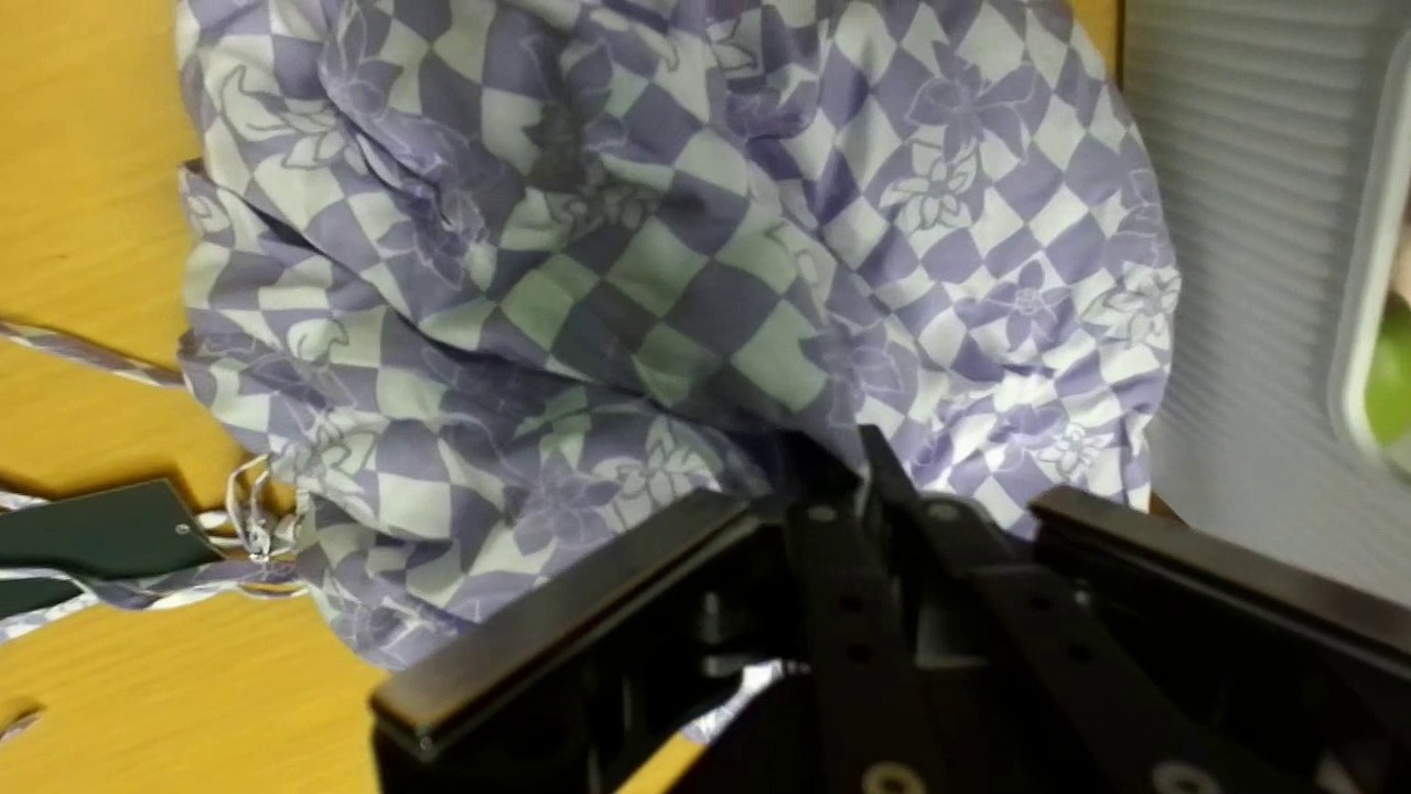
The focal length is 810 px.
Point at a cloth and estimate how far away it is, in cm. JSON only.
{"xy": [661, 276], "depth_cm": 16.3}
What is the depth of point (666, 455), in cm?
16.1
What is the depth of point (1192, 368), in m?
0.243
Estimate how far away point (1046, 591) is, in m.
0.102
